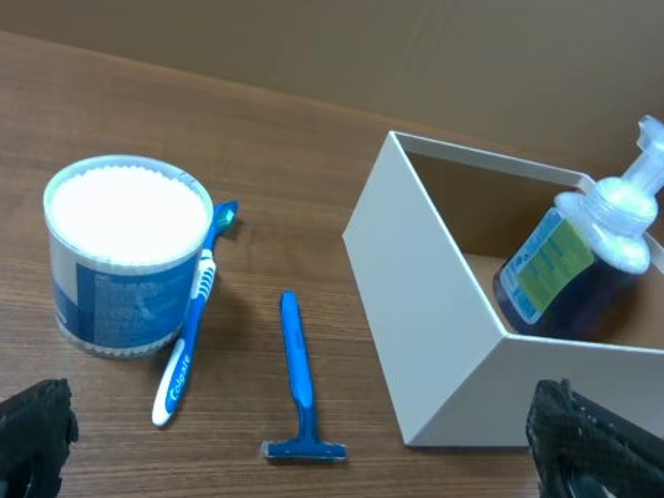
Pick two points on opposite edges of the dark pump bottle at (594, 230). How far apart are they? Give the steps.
Actual size ≈ 7.3 cm
Opposite edges: (556, 197), (642, 272)
Size in pixels = sqrt((642 - 556)^2 + (272 - 197)^2) = 114 px
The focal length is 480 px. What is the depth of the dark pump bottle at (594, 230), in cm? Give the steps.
Distance from the camera = focal length * actual size / size in pixels = 480 * 7.3 / 114 = 30.7 cm
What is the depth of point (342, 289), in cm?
35.0
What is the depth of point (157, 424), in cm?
23.2
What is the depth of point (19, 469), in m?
0.081
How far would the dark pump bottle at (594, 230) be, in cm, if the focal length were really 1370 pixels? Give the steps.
Distance from the camera = focal length * actual size / size in pixels = 1370 * 7.3 / 114 = 87.7 cm
